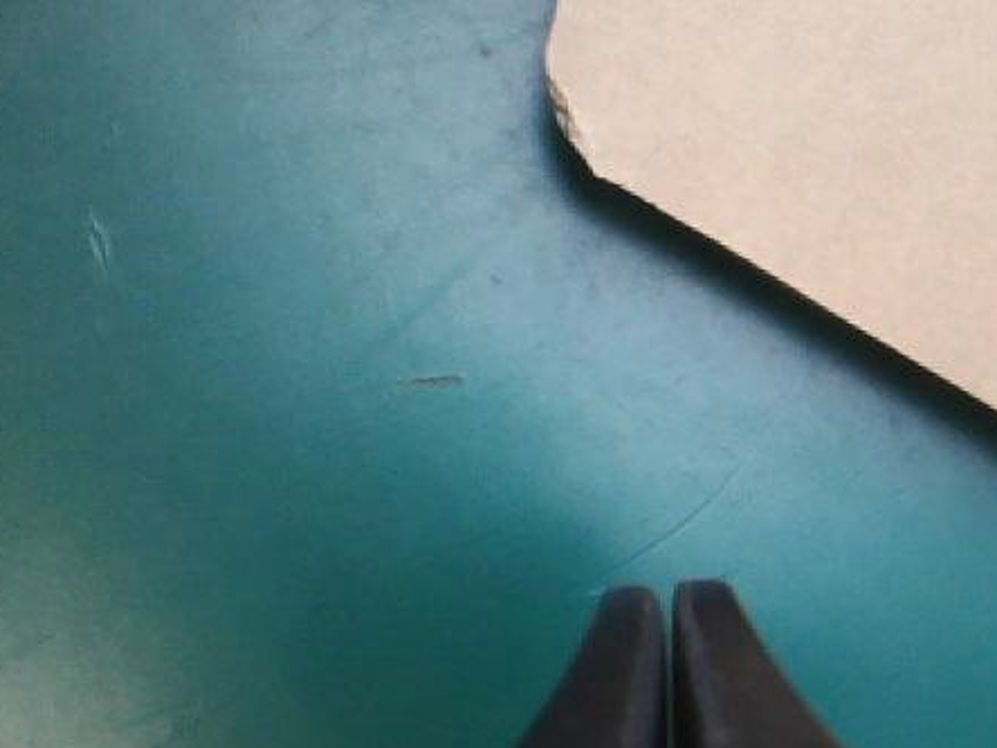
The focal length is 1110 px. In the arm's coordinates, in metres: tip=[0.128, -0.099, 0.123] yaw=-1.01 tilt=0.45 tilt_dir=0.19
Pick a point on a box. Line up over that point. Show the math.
Box: at (982, 142)
Spot straight below the gripper: (608, 595)
Error right in the picture ≈ 0.064 m
Error up in the picture ≈ 0.072 m
Picture right, in the arm's axes = (cos(yaw), sin(yaw)) = (cos(-1.01), sin(-1.01)) = (0.532, -0.847)
Picture up, in the arm's axes = (-sin(yaw), cos(yaw)) = (0.847, 0.532)
Move = error right × picture right + error up × picture up = 0.064 × (0.532, -0.847) + 0.072 × (0.847, 0.532) = (0.095, -0.016) m
Target = tip + move = (0.128, -0.099) + (0.095, -0.016) = (0.223, -0.115) m
Length of the move = √(0.095² + (-0.016)²) = 0.096 m
Already lined up (within 0.02 m)? 0.096 ≥ 0.02, so no
